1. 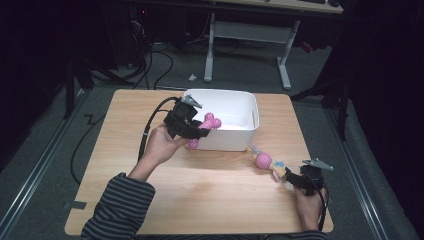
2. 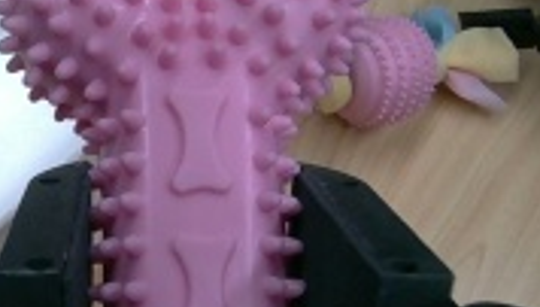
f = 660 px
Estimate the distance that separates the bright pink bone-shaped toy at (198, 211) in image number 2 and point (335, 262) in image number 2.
18 millimetres.
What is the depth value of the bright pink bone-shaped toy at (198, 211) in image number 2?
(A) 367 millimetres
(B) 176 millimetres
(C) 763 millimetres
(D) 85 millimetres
D
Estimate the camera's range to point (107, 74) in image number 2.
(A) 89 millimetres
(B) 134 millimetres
A
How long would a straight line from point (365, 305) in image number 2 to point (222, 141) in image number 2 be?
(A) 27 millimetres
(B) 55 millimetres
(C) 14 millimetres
A
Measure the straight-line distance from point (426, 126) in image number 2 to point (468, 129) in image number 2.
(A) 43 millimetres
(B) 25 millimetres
B
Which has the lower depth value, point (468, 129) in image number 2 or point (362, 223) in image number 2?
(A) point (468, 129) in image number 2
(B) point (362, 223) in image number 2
B
